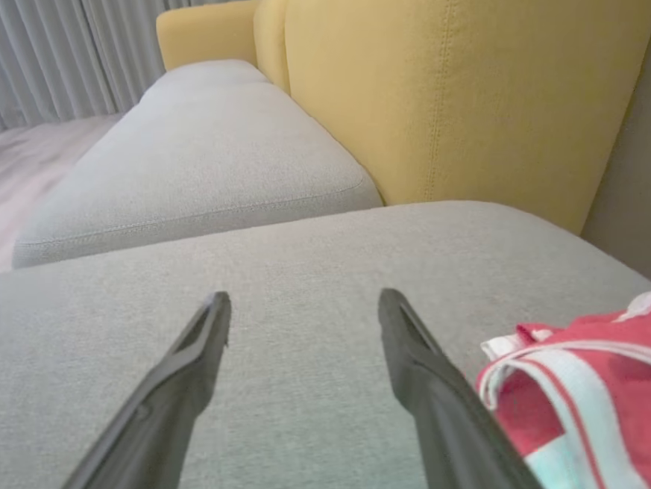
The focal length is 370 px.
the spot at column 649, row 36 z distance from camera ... 49.1cm
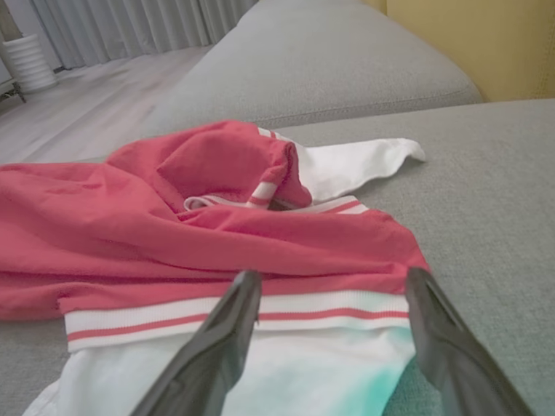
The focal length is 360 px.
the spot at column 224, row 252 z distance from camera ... 16.8cm
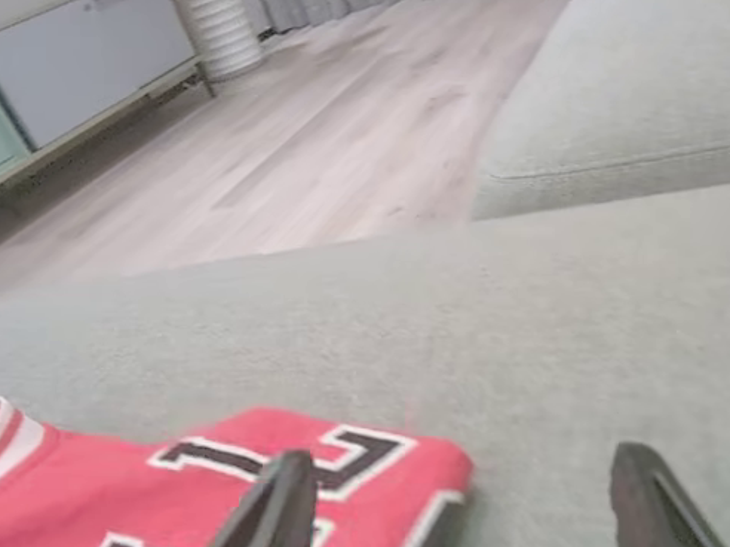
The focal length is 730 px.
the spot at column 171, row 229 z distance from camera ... 183.6cm
